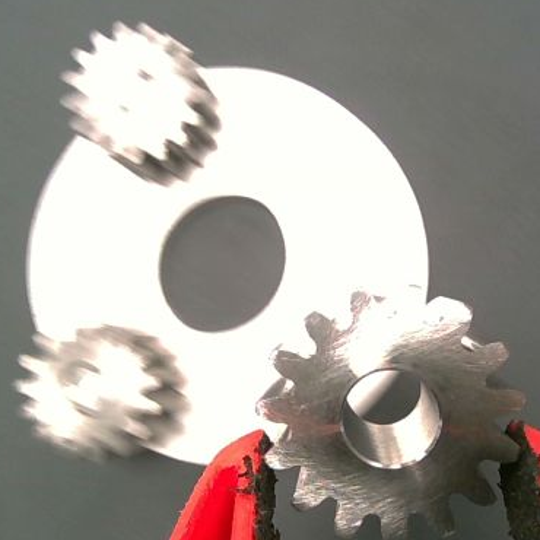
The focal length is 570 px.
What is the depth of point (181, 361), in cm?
19.3
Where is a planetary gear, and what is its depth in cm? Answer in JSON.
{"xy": [102, 394], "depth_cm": 16.7}
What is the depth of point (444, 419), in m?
0.084
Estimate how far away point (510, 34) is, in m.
0.194
